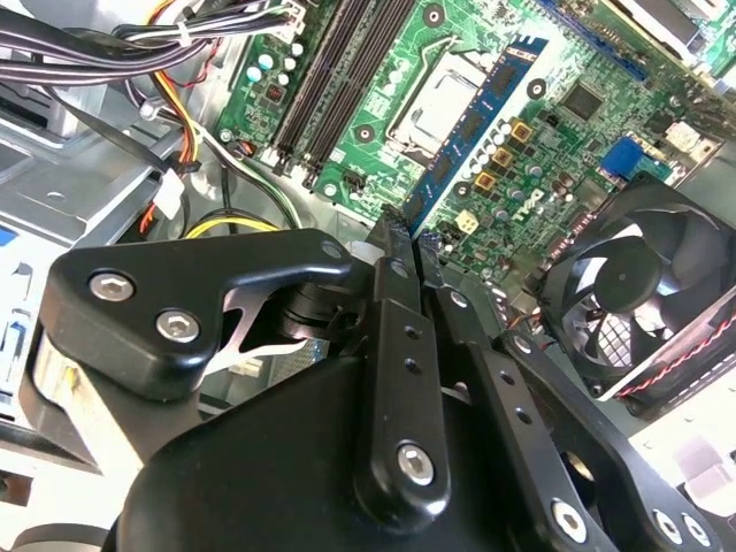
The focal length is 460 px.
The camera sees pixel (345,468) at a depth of 7 centimeters.
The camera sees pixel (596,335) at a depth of 24 centimeters.
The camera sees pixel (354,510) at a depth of 6 centimeters.
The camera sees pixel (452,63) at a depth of 26 centimeters.
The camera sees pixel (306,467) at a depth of 6 centimeters.
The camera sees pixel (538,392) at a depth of 11 centimeters.
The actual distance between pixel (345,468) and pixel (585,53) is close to 28 centimeters.
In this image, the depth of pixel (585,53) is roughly 26 centimeters.
